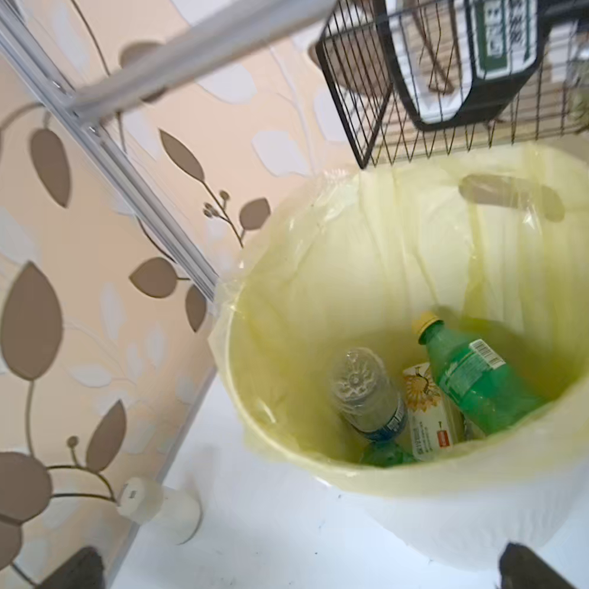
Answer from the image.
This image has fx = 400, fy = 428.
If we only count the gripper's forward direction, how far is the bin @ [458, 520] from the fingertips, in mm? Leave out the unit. 110
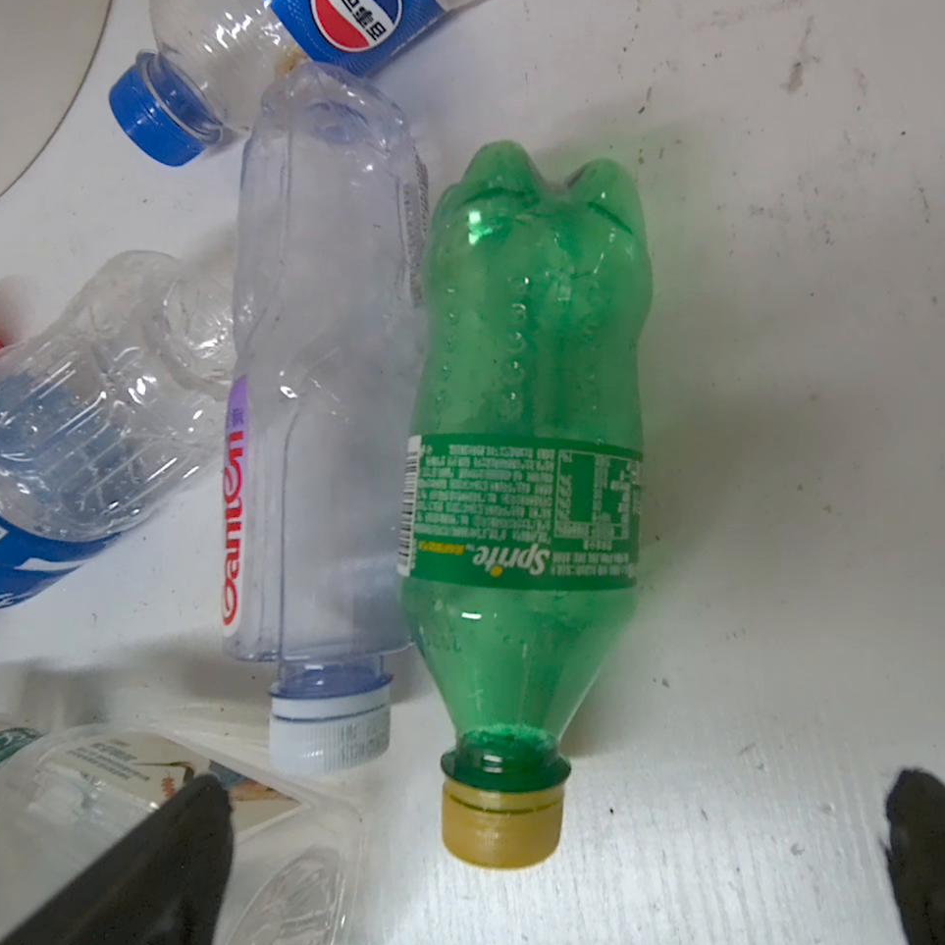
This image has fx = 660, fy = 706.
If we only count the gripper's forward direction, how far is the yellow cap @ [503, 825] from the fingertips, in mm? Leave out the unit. 36
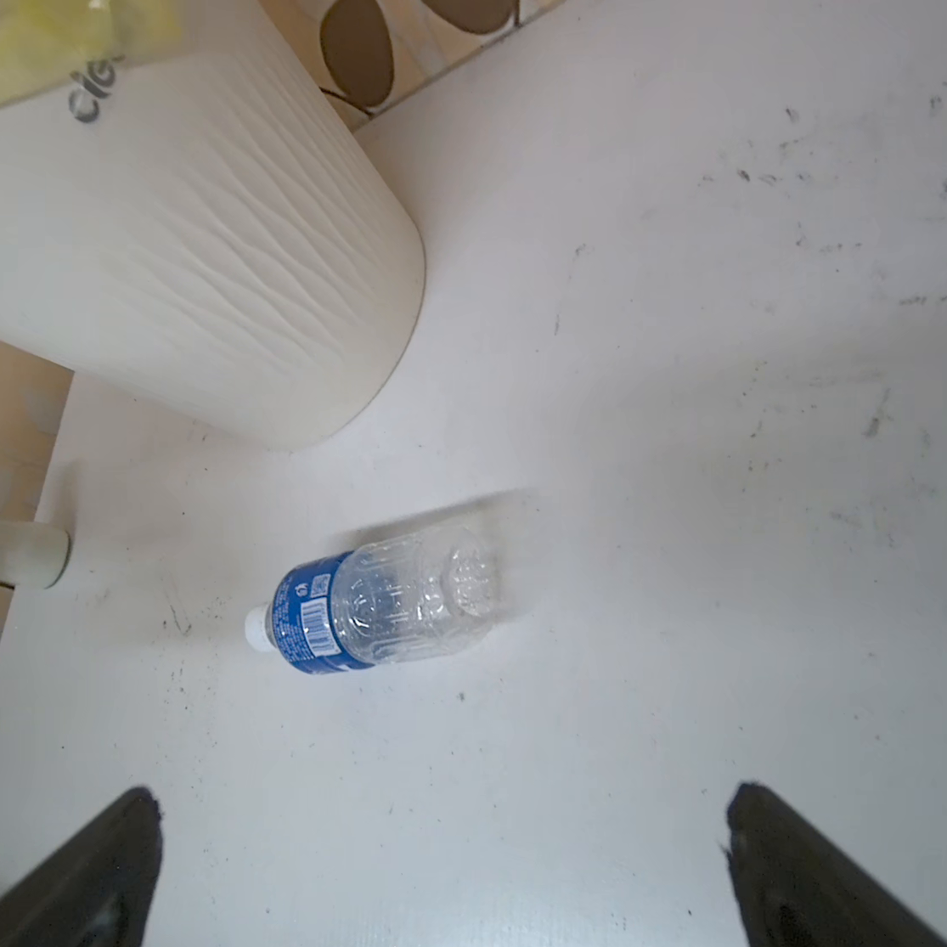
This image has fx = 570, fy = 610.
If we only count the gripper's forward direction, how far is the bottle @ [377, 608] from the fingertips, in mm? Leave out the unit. 185
